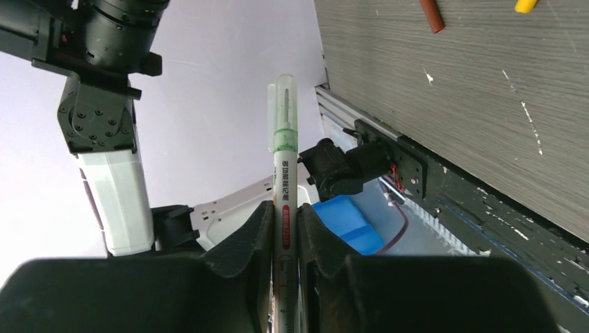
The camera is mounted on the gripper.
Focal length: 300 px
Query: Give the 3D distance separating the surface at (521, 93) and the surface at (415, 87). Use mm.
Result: About 143 mm, straight-line.
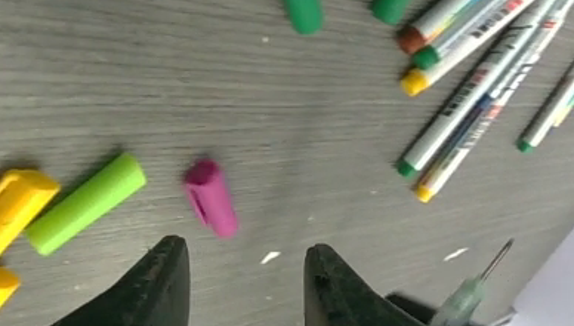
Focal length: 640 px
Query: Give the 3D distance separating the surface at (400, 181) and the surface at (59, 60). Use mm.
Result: About 227 mm, straight-line.
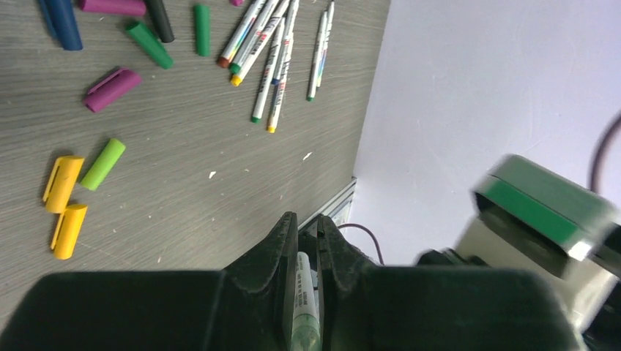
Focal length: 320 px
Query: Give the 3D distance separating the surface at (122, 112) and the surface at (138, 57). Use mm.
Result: About 44 mm, straight-line.
